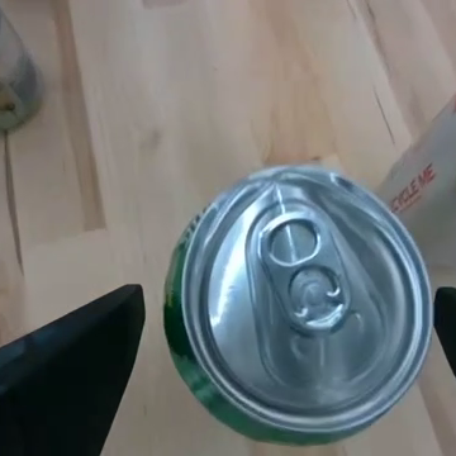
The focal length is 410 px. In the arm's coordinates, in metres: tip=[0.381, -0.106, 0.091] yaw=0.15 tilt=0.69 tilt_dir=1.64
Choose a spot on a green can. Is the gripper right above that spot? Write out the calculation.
Green can: pixel (300, 305)
Going straight down, the gripper lands at: (291, 303)
Offset right in the image: about -0.002 m
Offset up in the image: about -0.006 m
Image right, in the arm's axes = (cos(yaw), sin(yaw)) = (cos(0.15), sin(0.15)) = (0.989, 0.149)
Image up, in the arm's axes = (-sin(yaw), cos(yaw)) = (-0.149, 0.989)
Move = offset right * image right + offset up * image up = -0.002 * (0.989, 0.149) + (-0.006) * (-0.149, 0.989) = (-0.001, -0.006) m
New position = tip + move = (0.381, -0.106) + (-0.001, -0.006) = (0.380, -0.112) m
Distance to move = sqrt((-0.001)^2 + (-0.006)^2) = 0.006 m
Lined up (within 0.02 m)? 0.006 < 0.02, so yes
